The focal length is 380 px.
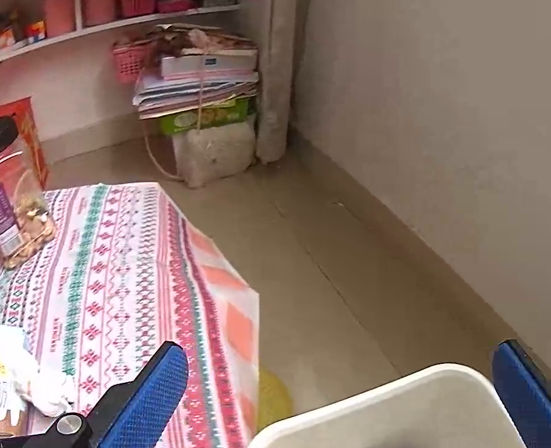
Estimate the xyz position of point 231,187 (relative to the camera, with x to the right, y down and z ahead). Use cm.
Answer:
(-11.8, -9.7, 99.5)

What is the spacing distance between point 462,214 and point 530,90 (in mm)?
247

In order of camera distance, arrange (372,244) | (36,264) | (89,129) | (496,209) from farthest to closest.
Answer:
(89,129), (372,244), (496,209), (36,264)

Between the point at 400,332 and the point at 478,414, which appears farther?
the point at 400,332

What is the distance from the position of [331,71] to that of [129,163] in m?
0.674

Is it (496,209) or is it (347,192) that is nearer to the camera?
(496,209)

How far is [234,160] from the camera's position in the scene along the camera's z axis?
100.3 centimetres

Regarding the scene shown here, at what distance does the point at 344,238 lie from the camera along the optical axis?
0.828 m

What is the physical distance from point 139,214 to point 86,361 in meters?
0.224

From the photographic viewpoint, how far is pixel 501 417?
239mm

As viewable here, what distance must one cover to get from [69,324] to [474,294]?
60.5 centimetres

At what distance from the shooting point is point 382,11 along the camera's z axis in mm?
635

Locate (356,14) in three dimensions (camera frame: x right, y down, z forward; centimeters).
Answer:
(15.7, -45.7, 71.2)

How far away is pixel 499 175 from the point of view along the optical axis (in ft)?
1.593

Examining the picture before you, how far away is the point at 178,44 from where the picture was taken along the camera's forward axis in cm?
83.9

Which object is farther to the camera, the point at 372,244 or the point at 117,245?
the point at 372,244

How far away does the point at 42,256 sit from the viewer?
41.0 cm

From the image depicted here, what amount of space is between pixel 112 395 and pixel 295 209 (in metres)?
0.841

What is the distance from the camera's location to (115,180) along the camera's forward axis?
1.046 metres

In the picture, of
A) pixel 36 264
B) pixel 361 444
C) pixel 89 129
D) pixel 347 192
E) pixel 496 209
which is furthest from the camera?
pixel 89 129

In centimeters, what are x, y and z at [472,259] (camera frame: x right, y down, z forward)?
(33.2, 5.9, 57.1)

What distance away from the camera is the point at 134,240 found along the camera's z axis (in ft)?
1.381

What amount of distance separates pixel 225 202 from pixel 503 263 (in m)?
0.660
